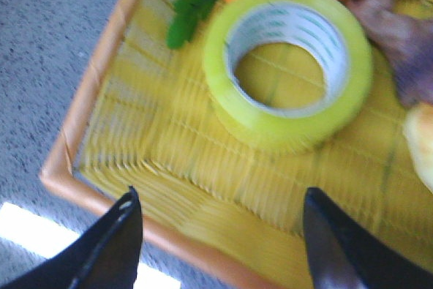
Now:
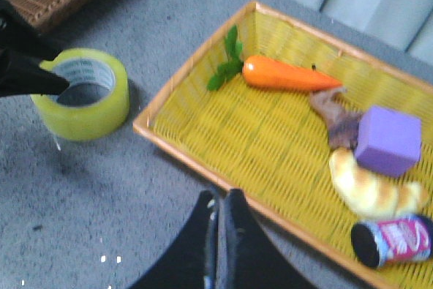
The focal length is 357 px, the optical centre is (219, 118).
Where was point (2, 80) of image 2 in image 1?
out of view
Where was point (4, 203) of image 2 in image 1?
out of view
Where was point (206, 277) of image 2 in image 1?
on the gripper
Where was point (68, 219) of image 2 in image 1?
out of view
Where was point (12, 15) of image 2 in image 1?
out of view
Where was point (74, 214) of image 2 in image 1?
out of view
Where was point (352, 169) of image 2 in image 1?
out of view
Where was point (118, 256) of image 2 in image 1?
out of view
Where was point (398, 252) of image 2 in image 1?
out of view
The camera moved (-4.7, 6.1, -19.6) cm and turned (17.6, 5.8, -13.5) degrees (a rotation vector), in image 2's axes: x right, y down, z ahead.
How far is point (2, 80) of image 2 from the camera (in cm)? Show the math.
Match in image 1: out of view, so can't triangulate
Estimated depth: about 30.1 cm
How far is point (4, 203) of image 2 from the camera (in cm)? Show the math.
Match in image 1: out of view, so can't triangulate
Estimated depth: about 38.2 cm
